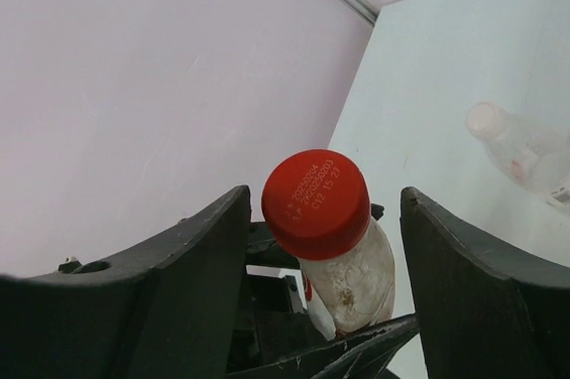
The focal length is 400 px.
Query: Looking from the camera, where would a wedge on the red cap at pixel 315,195 stop it from drifting sideways into the white cap at pixel 487,118, left or right?
Result: right
Query: Approaching the red cap at pixel 315,195 to sweep it over to the white cap at pixel 487,118: come at it from the right or left, in camera terms?
Result: left
Query: Cropping away the upper part of the picture bit by bit, which of the white cap at pixel 487,118 or the red cap at pixel 315,195 is the last to remain?
Result: the red cap
Query: Would the lens need a shorter focus distance for the red cap at pixel 315,195 than for the white cap at pixel 487,118?
Result: yes
Query: A helper must lay a rope straight from the camera to one object. Which requires the longest rope, the red cap at pixel 315,195 or the white cap at pixel 487,118?
Result: the white cap
